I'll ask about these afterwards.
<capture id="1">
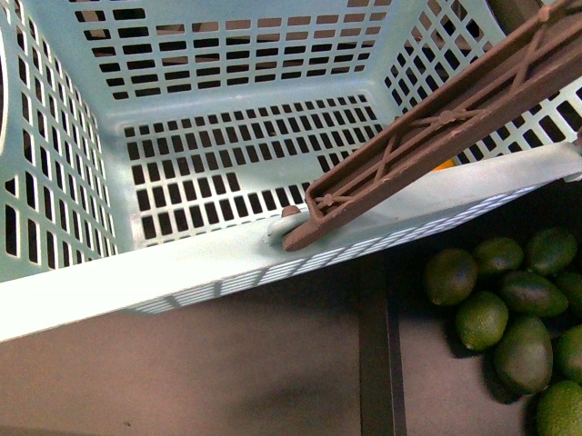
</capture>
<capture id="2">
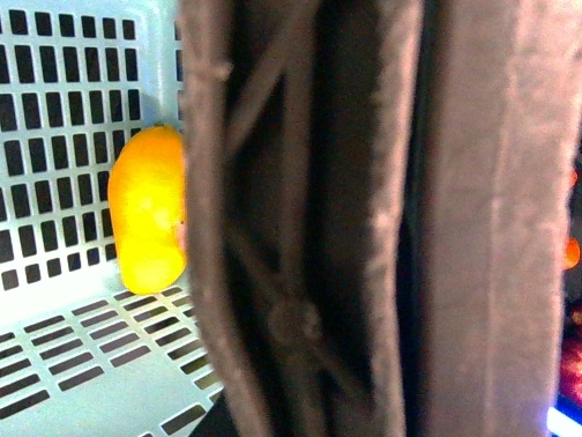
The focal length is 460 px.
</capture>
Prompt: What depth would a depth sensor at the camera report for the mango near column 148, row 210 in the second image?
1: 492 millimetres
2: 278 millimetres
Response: 2

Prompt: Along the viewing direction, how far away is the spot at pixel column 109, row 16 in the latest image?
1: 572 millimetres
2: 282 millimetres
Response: 2

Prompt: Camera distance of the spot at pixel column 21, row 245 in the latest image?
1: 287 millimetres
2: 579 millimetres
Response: 1

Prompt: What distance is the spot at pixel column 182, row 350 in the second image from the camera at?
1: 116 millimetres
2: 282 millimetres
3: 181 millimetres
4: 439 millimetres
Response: 2

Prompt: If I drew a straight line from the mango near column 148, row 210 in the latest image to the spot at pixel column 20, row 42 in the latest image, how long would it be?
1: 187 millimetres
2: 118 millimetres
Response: 2

